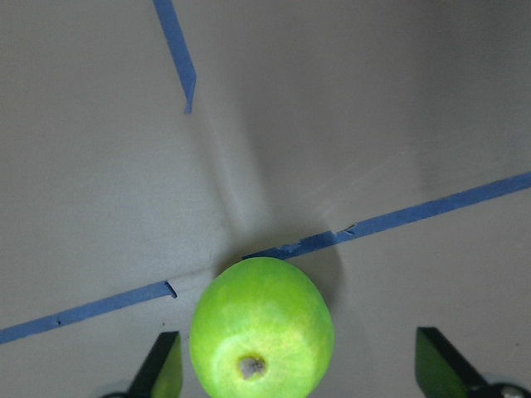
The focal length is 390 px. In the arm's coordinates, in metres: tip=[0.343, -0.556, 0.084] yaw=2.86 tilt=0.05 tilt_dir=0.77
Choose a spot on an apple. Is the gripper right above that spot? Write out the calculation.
Apple: at (262, 327)
Where the gripper would land: (292, 301)
Error right in the image ≈ -0.015 m
Error up in the image ≈ -0.010 m
Image right, in the arm's axes = (cos(yaw), sin(yaw)) = (cos(2.86), sin(2.86)) = (-0.961, 0.278)
Image up, in the arm's axes = (-sin(yaw), cos(yaw)) = (-0.278, -0.961)
Move = error right × image right + error up × image up = -0.015 × (-0.961, 0.278) + (-0.010) × (-0.278, -0.961) = (0.017, 0.005) m
Goal = tip + move = (0.343, -0.556) + (0.017, 0.005) = (0.360, -0.551) m
Length of the move = √(0.017² + 0.005²) = 0.018 m
Lined up (within 0.02 m)? 0.018 < 0.02, so yes
